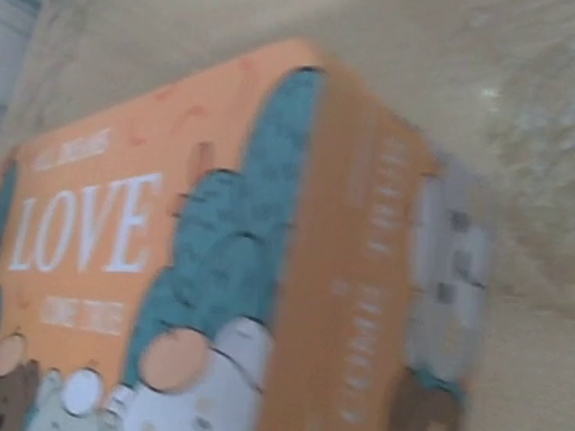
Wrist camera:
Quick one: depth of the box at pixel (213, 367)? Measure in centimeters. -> That's 10 centimeters.
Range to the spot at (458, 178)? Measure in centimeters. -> Maybe 15 centimeters.
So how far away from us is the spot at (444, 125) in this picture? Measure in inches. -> Around 7 inches.
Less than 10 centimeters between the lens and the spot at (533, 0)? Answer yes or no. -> no
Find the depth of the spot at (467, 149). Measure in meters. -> It's 0.17 meters away.
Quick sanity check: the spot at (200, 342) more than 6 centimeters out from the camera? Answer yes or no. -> yes
